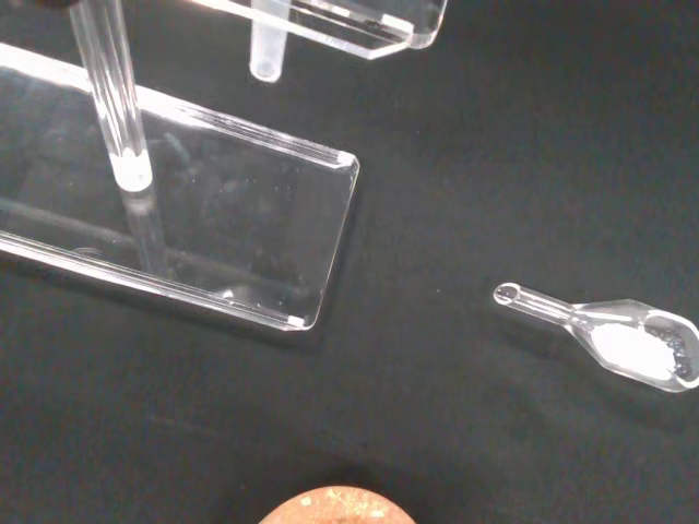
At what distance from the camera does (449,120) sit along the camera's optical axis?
1.200ft

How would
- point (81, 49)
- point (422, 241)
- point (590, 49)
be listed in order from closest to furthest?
point (81, 49), point (422, 241), point (590, 49)

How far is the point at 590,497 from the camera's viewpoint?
30.3 cm

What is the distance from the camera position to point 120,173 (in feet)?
0.981

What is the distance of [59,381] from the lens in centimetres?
27.8

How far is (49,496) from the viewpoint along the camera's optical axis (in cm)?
26.2

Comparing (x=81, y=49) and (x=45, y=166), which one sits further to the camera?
(x=45, y=166)

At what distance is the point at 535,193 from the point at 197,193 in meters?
0.177

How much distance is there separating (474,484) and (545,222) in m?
0.141

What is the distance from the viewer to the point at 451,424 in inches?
11.92

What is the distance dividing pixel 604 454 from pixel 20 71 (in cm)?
33.2

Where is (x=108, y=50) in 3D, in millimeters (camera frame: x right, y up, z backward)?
(-81, 71, -224)

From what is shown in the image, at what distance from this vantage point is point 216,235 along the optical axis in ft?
1.029

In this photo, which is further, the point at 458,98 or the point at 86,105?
the point at 458,98

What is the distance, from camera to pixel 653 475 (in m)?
0.312

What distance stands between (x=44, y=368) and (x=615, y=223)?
11.35 inches

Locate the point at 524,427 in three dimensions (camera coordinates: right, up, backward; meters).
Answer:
(0.079, -0.076, -0.309)

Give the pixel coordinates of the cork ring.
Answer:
[329,507]
